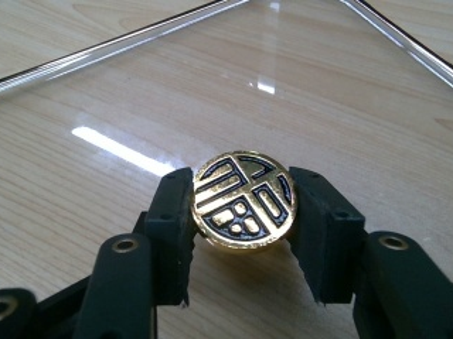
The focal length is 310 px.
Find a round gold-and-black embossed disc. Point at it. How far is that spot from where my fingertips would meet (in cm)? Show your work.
Where the fingertips would meet: at (237, 187), depth ~ 11.2 cm
Round gold-and-black embossed disc: at (244, 208), depth ~ 7.8 cm
Forward = object depth - fingertip depth = 7.8 - 11.2 = -3.4 cm
Right of the fingertips ~ -0.1 cm
Down from the fingertips ~ 0.3 cm
Straight-line distance = sqrt(forward**2 + right**2 + down**2) = sqrt((-3.4)**2 + (-0.1)**2 + 0.3**2) = 3.4 cm
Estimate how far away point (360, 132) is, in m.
0.139
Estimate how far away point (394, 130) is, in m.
0.138
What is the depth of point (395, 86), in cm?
15.0
